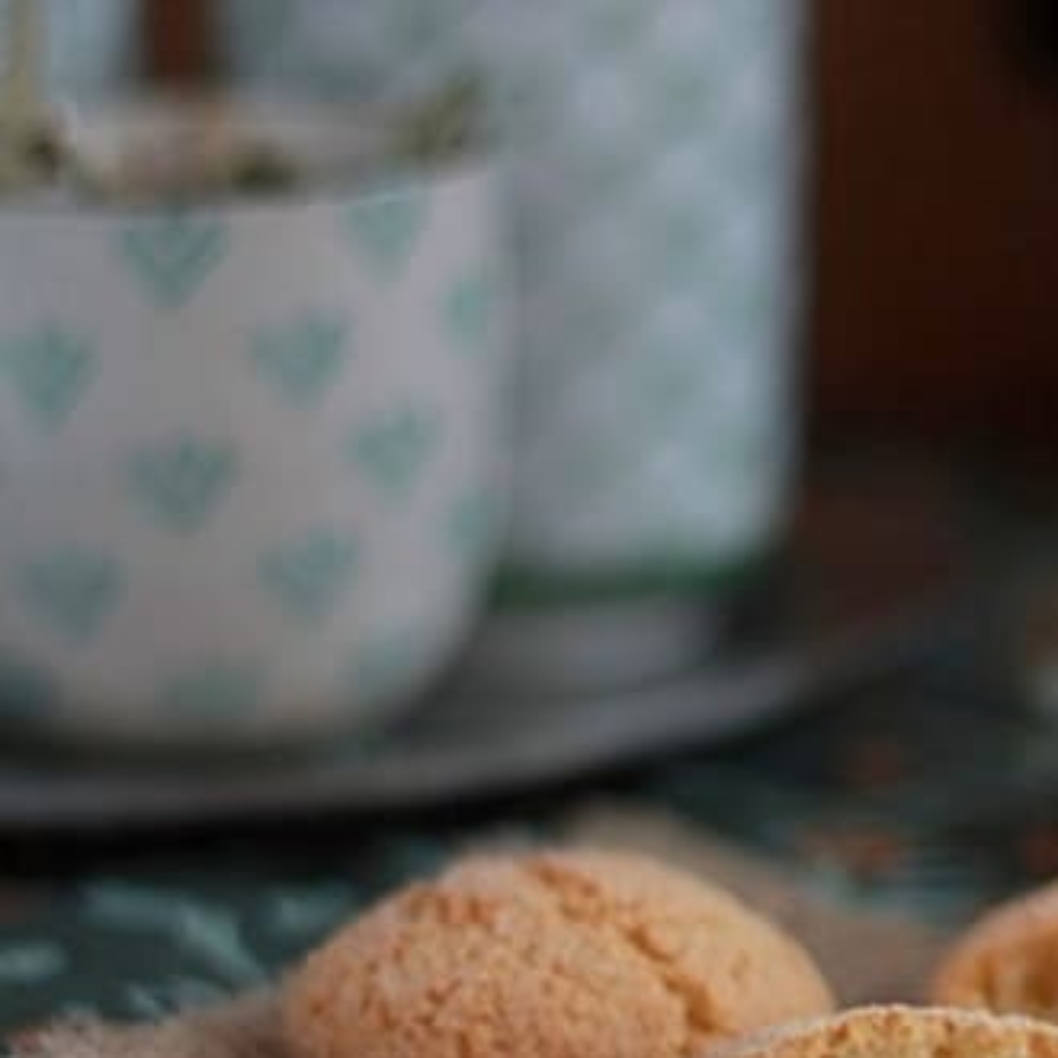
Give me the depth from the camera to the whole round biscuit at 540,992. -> 56.5 centimetres
